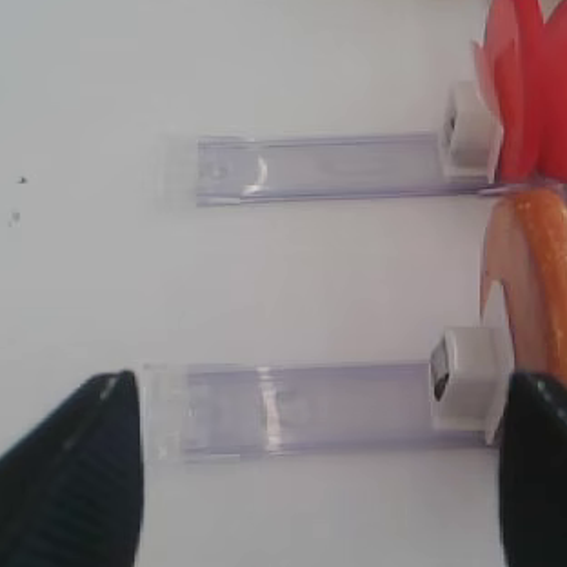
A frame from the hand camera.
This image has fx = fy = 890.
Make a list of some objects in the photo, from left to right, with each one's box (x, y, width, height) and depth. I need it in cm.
clear plastic rail: [144, 362, 341, 100], 32.9 cm
clear plastic rail: [194, 133, 309, 72], 39.8 cm

